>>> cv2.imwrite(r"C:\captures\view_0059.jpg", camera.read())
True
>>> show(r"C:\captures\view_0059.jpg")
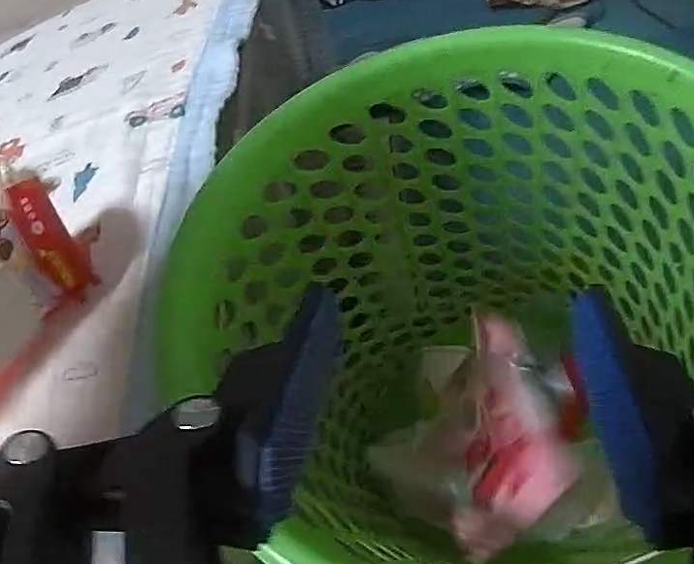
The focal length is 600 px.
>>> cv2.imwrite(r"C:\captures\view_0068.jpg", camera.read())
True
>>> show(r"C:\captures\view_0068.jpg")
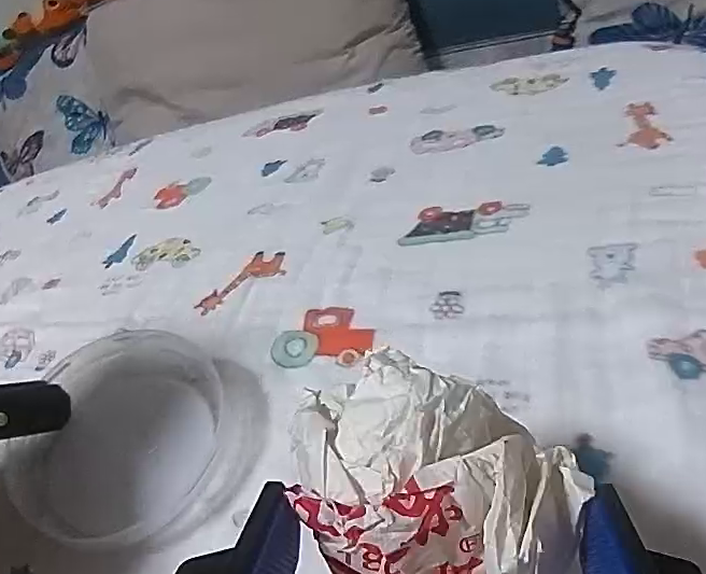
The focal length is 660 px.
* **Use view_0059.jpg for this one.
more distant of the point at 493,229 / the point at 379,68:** the point at 493,229
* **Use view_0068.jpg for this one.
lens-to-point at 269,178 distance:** 401 millimeters
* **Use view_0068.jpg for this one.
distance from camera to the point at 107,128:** 1239 millimeters
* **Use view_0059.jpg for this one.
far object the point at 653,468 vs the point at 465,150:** the point at 465,150
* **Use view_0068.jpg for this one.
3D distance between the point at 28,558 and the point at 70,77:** 1223 millimeters
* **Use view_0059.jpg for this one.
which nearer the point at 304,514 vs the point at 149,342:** the point at 304,514
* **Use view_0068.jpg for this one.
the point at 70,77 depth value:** 1227 millimeters
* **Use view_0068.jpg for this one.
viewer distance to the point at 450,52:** 1101 millimeters
